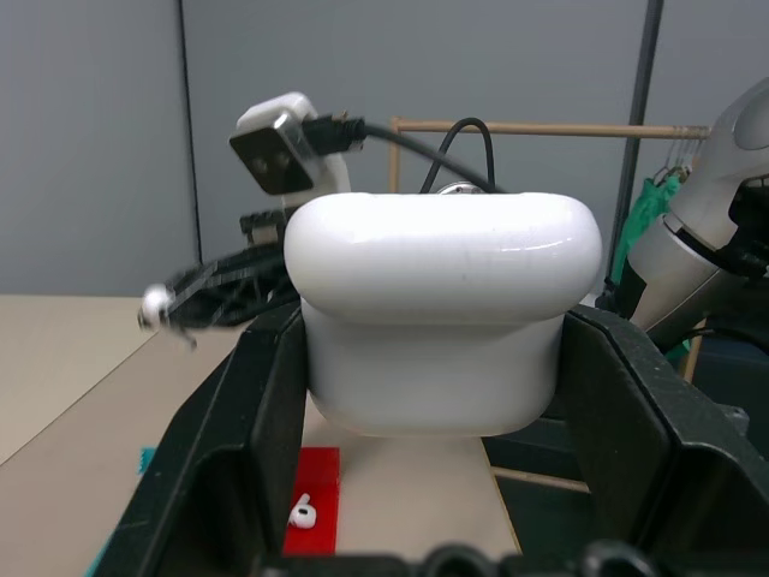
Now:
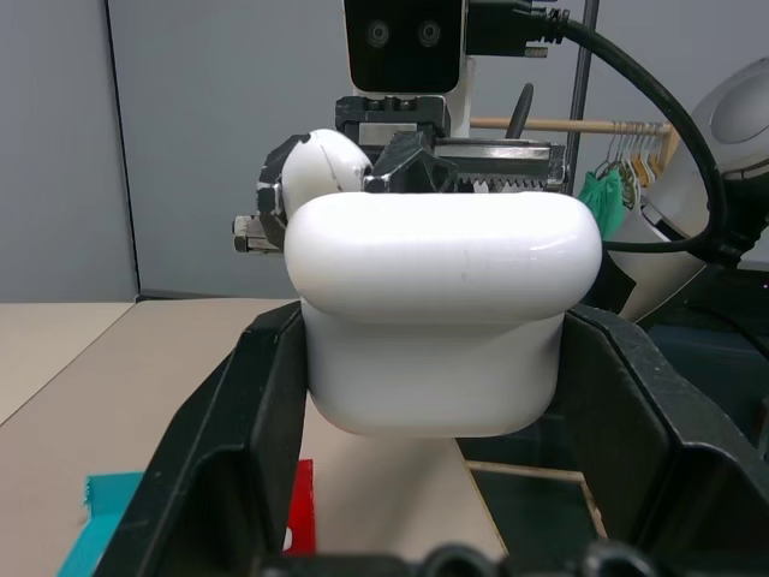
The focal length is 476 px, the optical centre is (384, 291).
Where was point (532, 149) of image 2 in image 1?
moved
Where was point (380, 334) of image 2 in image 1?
moved
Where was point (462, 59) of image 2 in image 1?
moved
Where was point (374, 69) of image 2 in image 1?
moved
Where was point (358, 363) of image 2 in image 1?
moved
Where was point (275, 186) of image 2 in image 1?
moved
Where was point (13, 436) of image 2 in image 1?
[81, 408]
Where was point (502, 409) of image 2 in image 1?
on the gripper
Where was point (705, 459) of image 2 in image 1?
on the gripper
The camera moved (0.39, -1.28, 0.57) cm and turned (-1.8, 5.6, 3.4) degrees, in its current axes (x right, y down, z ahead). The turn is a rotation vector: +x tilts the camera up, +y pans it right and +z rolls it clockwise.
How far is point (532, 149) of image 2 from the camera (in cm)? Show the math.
Same point in image 1: it moved, so can't triangulate
Depth by eye ~ 15.5 cm
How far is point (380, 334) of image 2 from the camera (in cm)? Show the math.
Same point in image 1: it moved, so can't triangulate
Depth by eye ~ 8.8 cm
